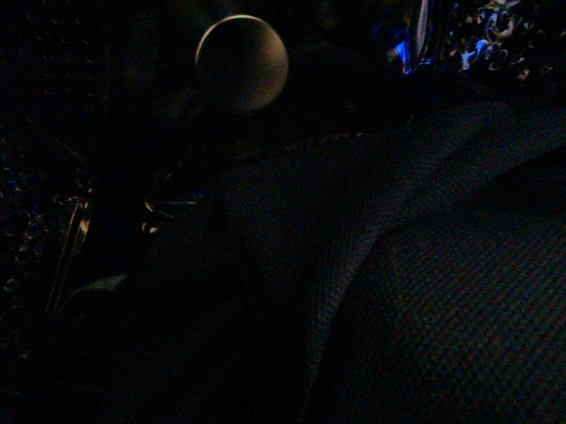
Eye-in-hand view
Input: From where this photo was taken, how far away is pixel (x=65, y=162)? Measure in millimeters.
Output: approx. 419 millimetres
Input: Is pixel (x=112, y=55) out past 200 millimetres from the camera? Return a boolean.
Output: true
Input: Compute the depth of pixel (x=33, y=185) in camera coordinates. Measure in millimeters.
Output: approx. 374 millimetres
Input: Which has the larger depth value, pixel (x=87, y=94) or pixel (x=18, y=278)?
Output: pixel (x=87, y=94)
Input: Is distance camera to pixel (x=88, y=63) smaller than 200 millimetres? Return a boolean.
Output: false
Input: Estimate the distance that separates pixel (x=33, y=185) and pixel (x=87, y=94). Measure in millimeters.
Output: approx. 116 millimetres
